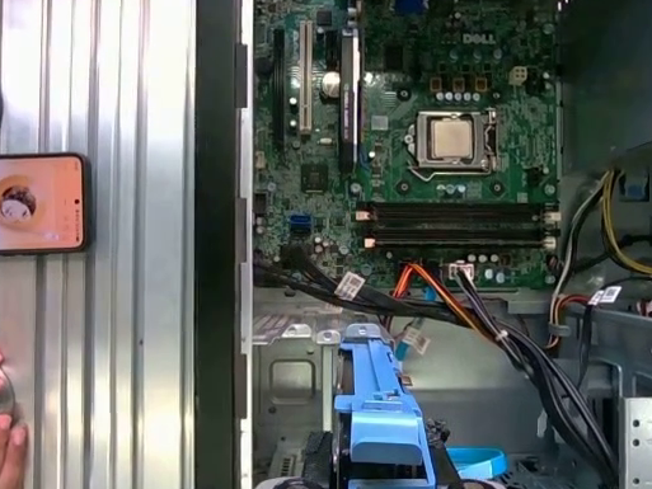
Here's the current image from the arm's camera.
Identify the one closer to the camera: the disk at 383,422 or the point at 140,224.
disk at 383,422
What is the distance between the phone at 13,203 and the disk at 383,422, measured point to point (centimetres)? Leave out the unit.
39.0
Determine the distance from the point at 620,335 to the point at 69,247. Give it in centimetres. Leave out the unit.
40.4
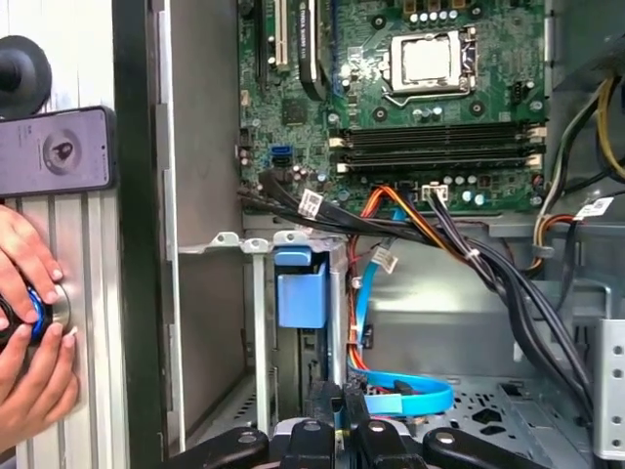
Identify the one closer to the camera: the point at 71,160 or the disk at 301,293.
disk at 301,293
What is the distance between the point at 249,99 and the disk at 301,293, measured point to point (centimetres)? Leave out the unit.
20.8
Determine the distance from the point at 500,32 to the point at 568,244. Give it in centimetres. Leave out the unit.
17.3
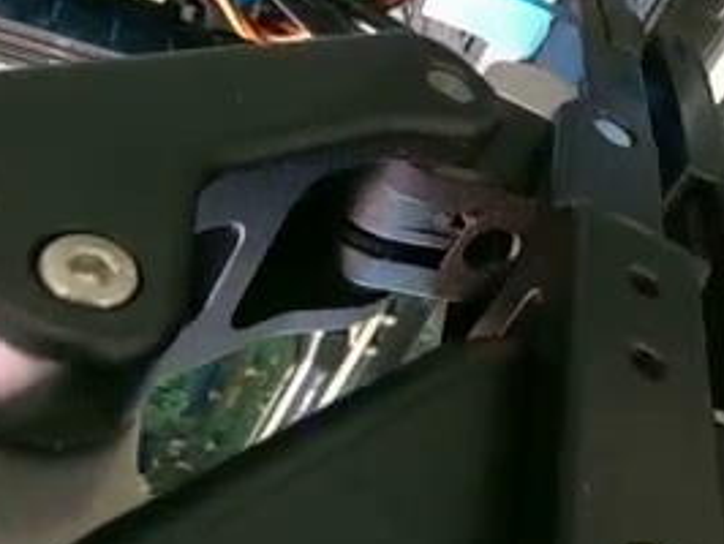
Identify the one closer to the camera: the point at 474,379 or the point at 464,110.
point at 474,379
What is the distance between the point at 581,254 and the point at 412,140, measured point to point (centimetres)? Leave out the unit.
2.3
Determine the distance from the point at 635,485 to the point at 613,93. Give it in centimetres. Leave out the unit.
7.5
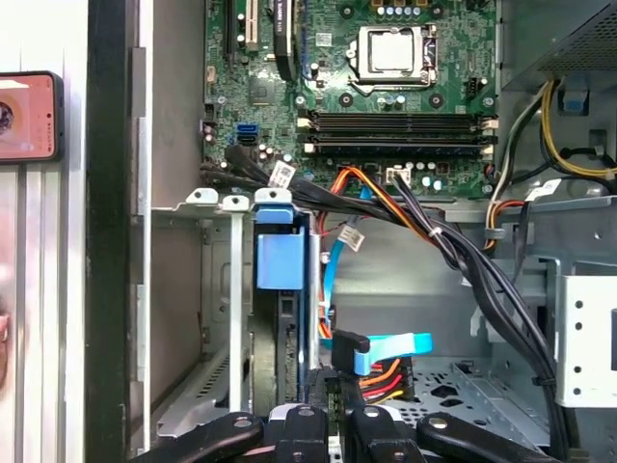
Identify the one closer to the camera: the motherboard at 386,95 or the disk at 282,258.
disk
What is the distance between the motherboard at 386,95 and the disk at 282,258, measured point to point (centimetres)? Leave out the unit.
20.1
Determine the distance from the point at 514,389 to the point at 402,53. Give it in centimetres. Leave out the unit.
27.8
